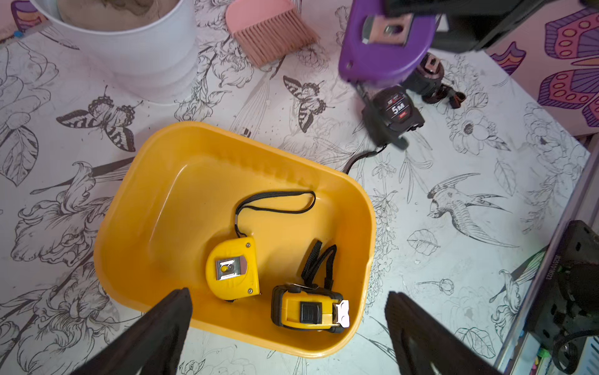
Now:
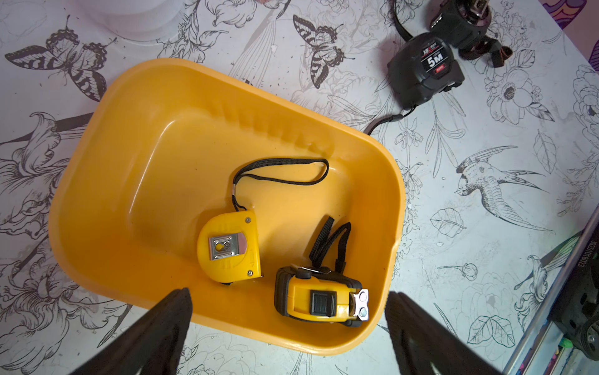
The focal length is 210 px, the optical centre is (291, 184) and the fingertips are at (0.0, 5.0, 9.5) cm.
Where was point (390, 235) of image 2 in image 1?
[365, 253]
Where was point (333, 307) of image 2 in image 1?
[318, 315]
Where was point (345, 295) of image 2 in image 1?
[329, 305]
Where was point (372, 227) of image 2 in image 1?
[352, 248]
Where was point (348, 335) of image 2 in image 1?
[333, 339]
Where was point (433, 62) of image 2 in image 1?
[397, 110]
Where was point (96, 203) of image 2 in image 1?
[127, 234]
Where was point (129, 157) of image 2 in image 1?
[152, 196]
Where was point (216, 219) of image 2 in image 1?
[221, 245]
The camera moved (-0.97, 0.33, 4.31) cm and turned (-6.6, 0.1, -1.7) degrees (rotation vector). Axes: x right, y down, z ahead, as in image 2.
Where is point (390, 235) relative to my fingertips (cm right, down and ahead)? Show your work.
Match in image 1: (365, 253)
Lens distortion: small
Corrected for the turn = (365, 253) rotated by (6.6, -0.1, 1.7) degrees = (361, 229)
Disparity in x = 361 - 390 = -29 px
Pixels from centre = 361 - 291 = 70 px
Depth = (focal length * move right - pixels from centre * move ahead) / disparity = (210 * (-0.97) - 70 * 4.31) / (-29) = (-203.7 - 301.7) / (-29) = -505.4 / (-29) = 17.4 cm
Right of the camera ≈ 8.2 cm
Down from the camera ≈ 4.0 cm
Offset = (right, down, depth) - fingertips = (8.2, 4.0, 17.4) - (0.0, 5.0, 9.5) = (8.2, -1.0, 7.9) cm
Would closing now pinch that exact spot? no
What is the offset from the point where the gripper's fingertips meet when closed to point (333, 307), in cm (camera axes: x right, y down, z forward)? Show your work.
Match in image 1: (318, 315)
Lens distortion: small
Corrected for the turn = (318, 315) rotated by (6.6, -0.1, 1.7) degrees = (313, 284)
Disparity in y = 284 - 307 = -23 px
Pixels from centre = 284 - 184 = 100 px
Depth = (focal length * move down - pixels from centre * move ahead) / disparity = (210 * 0.33 - 100 * 4.31) / (-23) = (69.3 - 431) / (-23) = -361.7 / (-23) = 15.7 cm
Right of the camera ≈ 3.1 cm
Down from the camera ≈ 8.6 cm
Offset = (right, down, depth) - fingertips = (3.1, 8.6, 15.7) - (0.0, 5.0, 9.5) = (3.1, 3.6, 6.2) cm
Would closing now pinch that exact spot? no
